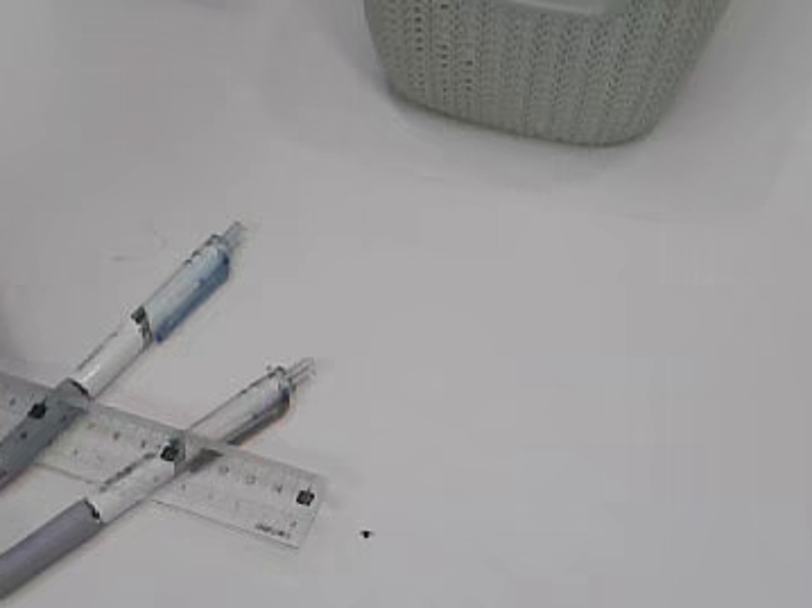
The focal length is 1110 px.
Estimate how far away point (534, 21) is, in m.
0.41
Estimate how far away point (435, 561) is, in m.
0.37
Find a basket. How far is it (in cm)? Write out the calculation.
Pixel: (543, 30)
Edge pixels: (372, 33), (711, 33)
Span in pixels = 711 - 372 = 339 px
Physical span ~ 13.3 cm
Depth = focal length * physical span / span in pixels = 1110 * 13.3 / 339 = 43.5 cm
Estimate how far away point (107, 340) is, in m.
0.42
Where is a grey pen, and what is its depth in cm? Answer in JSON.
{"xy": [263, 403], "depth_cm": 39.4}
